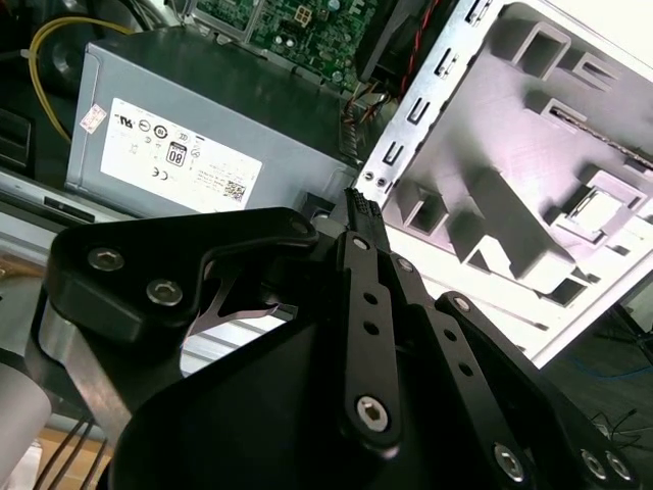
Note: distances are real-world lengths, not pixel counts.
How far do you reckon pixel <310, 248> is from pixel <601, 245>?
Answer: 400 mm.
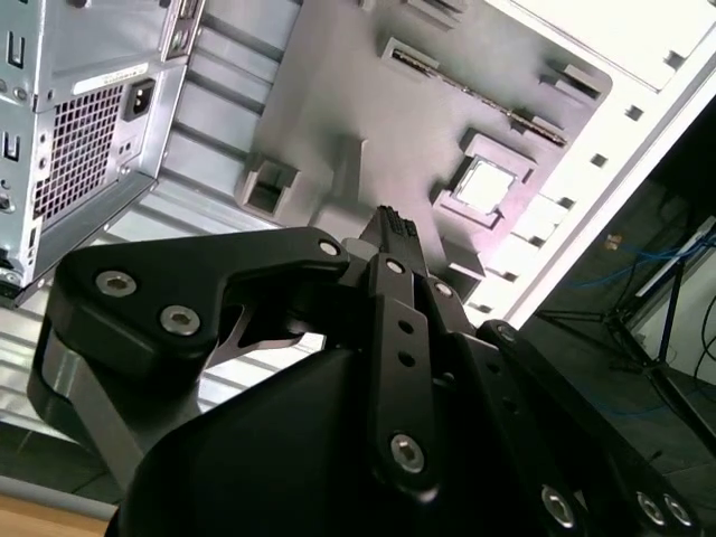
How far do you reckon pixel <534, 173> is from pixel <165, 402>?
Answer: 320 mm.
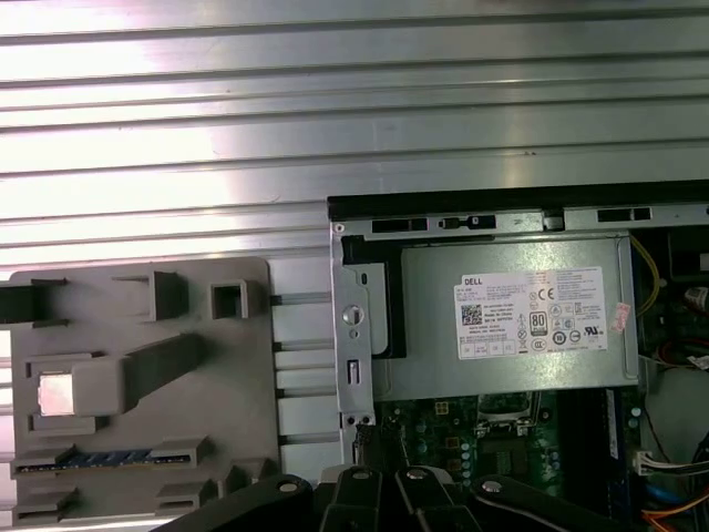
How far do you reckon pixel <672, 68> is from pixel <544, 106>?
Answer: 124 mm.
